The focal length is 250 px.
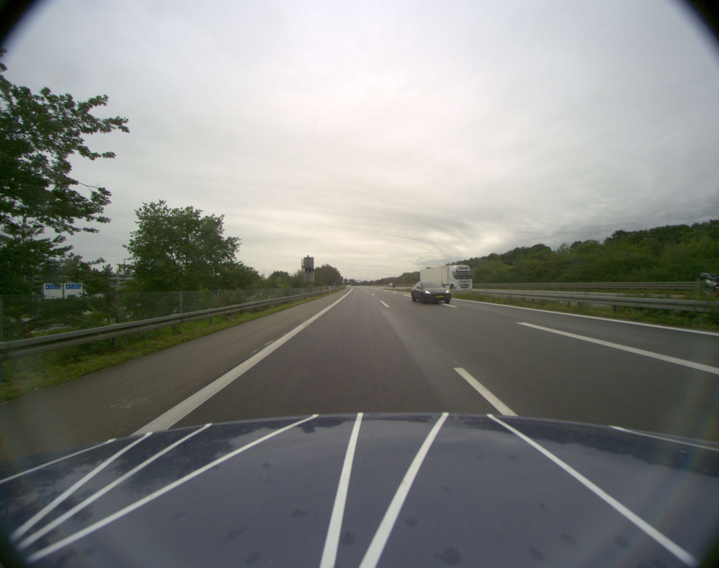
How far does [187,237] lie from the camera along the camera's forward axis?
23.5 metres

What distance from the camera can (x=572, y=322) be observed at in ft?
29.5

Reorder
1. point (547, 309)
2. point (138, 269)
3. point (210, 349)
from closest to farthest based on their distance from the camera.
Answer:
point (210, 349), point (547, 309), point (138, 269)

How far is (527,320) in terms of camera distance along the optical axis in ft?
32.1

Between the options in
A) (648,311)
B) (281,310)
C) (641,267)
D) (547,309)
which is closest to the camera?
(648,311)

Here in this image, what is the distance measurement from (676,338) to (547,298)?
6300 mm

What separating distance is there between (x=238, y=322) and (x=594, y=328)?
1328 centimetres

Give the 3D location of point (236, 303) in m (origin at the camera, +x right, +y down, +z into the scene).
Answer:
(-7.64, 1.01, 15.51)

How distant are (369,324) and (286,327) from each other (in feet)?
11.0

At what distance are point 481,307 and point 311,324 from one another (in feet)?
32.9

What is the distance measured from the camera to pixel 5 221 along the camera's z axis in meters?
8.31

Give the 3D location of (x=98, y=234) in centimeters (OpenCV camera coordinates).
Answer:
(-1092, -217, 1051)

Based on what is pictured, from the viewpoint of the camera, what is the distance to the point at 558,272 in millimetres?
32799

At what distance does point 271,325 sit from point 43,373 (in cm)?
640

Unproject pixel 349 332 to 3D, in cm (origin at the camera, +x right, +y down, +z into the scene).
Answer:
(-41, 157, 875)

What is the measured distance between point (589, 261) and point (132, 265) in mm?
48583

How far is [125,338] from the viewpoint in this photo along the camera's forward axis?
6.20 meters

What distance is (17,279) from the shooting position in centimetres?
785

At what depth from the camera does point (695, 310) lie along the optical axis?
22.8 feet

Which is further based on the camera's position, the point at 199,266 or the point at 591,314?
the point at 199,266

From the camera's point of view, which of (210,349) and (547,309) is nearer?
(210,349)

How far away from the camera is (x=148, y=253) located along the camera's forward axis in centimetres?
2213
